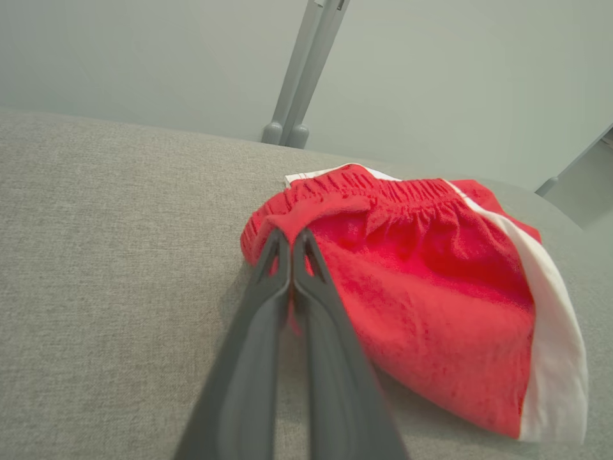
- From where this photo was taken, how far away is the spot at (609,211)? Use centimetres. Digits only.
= 194.2
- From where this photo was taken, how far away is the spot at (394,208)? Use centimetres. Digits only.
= 14.5
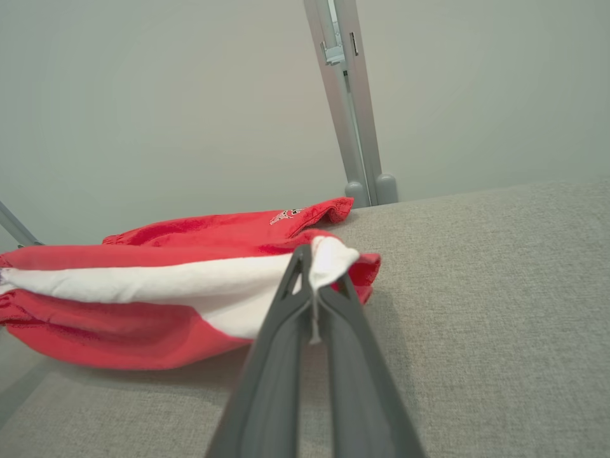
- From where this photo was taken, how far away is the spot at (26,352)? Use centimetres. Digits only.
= 28.3
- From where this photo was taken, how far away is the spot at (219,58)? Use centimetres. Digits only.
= 51.7
